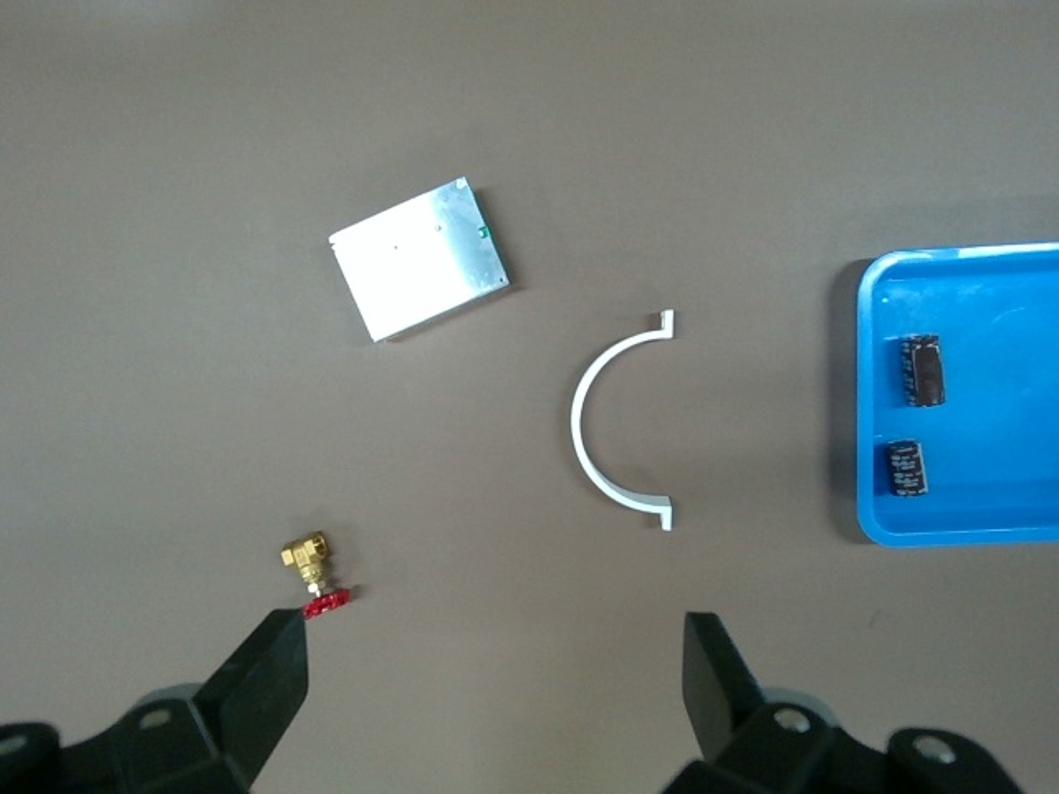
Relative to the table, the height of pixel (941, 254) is 3.3 cm.
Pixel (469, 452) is 0.0 cm above the table.
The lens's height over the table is 59.6 cm.
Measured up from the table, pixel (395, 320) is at 3.7 cm.
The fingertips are 44.0 cm off the table.
